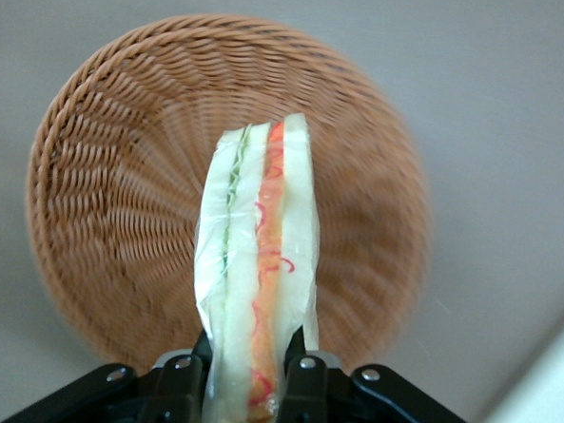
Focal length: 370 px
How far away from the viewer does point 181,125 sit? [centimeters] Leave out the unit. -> 29.3
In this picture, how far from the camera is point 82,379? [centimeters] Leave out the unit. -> 10.7
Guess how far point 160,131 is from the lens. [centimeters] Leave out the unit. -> 29.5
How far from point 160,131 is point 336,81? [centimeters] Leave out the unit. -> 14.6
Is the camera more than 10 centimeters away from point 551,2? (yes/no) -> Yes.
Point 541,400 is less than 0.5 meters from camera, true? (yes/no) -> Yes.
